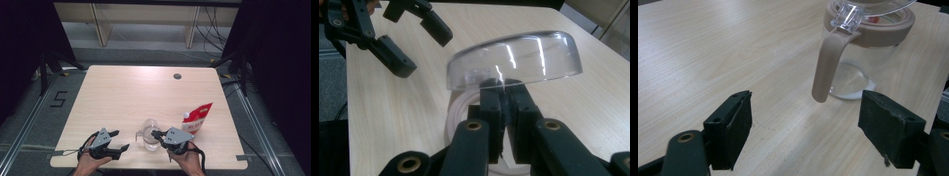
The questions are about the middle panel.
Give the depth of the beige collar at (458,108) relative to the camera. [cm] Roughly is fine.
13 centimeters

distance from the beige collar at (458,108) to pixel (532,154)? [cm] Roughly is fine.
6 centimeters

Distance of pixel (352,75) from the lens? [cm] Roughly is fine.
26 centimeters

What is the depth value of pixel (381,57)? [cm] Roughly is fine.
18 centimeters

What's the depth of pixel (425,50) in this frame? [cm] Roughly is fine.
33 centimeters

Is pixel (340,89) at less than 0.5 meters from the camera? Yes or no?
no

